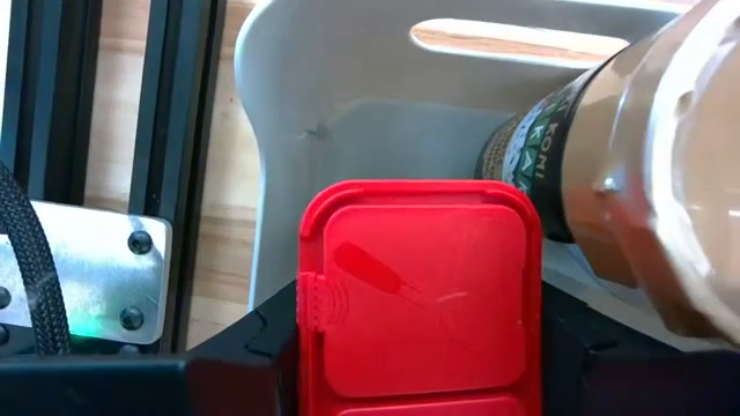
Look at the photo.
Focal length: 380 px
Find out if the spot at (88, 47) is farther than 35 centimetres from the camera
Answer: nope
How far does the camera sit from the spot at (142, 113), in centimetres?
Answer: 14.8 centimetres
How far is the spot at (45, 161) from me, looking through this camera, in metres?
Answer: 0.151 metres
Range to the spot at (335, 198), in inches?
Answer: 2.7 inches
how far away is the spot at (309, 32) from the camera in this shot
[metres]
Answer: 0.105 metres
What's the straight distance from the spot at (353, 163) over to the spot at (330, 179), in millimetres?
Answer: 12 millimetres
